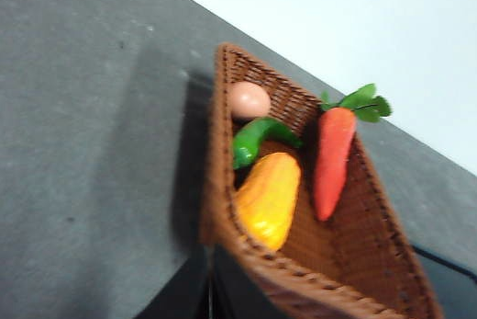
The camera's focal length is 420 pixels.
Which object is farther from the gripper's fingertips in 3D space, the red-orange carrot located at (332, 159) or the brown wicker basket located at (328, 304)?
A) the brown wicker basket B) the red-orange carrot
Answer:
B)
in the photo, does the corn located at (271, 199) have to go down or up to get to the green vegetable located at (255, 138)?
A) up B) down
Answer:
A)
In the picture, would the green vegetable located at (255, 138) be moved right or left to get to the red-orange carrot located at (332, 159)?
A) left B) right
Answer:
B)
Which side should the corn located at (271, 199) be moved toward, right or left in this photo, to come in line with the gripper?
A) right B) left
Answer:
B)
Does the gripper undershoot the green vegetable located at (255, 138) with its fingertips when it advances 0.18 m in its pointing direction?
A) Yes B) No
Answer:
A)
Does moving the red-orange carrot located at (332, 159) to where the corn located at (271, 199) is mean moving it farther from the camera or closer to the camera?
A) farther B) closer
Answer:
B)
